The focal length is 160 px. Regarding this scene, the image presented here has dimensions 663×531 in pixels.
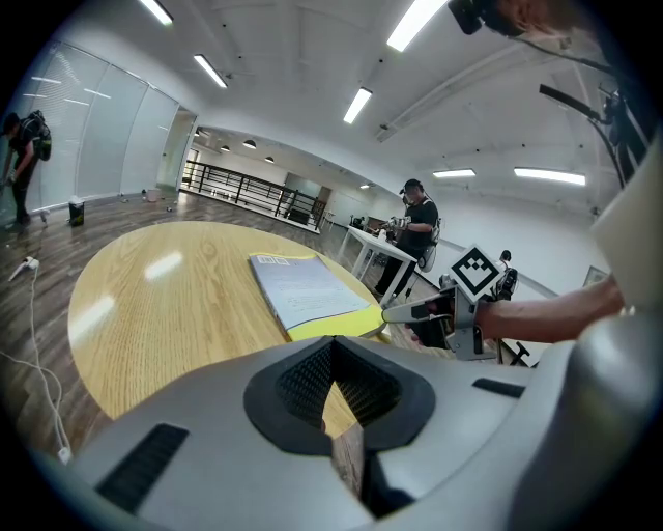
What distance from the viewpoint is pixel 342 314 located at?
0.247 m

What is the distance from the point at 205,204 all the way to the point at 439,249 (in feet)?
22.326

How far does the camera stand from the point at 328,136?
3663 millimetres

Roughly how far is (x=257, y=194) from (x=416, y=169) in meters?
5.202

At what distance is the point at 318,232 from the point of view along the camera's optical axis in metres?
4.524

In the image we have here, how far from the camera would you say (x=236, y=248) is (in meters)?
0.344

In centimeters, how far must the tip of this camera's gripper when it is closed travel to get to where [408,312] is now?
17.0

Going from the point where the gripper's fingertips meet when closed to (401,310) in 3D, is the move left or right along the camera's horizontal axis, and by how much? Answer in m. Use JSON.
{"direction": "right", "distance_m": 0.107}

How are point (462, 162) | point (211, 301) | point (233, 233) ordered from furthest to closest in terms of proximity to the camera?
point (462, 162) > point (233, 233) > point (211, 301)

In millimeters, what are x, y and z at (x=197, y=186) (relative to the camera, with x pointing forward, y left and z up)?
(3677, 4185, 2387)

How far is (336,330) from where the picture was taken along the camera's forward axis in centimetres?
20.9

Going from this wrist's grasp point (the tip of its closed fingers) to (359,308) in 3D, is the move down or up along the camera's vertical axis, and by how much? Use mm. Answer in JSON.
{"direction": "down", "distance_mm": 31}

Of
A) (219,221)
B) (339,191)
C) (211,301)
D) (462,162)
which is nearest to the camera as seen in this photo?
(211,301)

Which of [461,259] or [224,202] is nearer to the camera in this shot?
[461,259]

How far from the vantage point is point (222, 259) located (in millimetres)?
274

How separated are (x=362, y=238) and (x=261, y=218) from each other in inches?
130.43

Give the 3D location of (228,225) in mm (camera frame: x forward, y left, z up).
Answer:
(456, 343, 124)

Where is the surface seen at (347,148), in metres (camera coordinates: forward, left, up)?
(3.872, -0.432, 3.249)

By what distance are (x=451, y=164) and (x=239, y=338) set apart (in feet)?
16.970

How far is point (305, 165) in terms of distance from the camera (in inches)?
187.57

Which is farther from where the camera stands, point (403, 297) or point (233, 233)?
point (403, 297)

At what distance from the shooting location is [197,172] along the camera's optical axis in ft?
11.471

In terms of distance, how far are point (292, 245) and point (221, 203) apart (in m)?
4.541

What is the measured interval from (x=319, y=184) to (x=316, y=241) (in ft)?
8.355

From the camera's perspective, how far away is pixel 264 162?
4633 millimetres

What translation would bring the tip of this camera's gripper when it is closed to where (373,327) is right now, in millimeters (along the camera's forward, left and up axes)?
(136, -60, -54)

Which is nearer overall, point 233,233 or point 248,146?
point 233,233
